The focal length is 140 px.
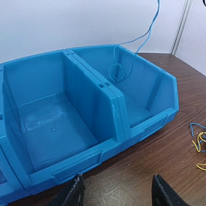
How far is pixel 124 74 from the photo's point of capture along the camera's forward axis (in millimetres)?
380

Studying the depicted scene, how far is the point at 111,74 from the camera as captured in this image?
0.41 metres

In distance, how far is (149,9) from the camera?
1.938 ft

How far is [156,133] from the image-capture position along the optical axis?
0.29 m

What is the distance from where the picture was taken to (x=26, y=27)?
0.45 meters

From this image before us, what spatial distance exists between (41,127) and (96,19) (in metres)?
0.49

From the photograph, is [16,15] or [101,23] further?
[101,23]

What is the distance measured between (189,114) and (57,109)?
0.34 meters

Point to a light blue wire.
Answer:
(146, 39)

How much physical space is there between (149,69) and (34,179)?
295 mm

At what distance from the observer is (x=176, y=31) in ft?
2.43

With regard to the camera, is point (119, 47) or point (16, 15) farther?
point (16, 15)

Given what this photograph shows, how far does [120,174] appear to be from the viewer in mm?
216

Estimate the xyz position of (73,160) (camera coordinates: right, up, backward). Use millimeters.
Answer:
(-39, -73, -173)

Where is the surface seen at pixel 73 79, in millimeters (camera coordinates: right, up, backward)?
(-60, 47, -284)

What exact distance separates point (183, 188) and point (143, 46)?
0.70 metres

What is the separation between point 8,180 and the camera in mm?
123

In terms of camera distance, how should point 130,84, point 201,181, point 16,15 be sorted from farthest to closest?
point 16,15 > point 130,84 > point 201,181
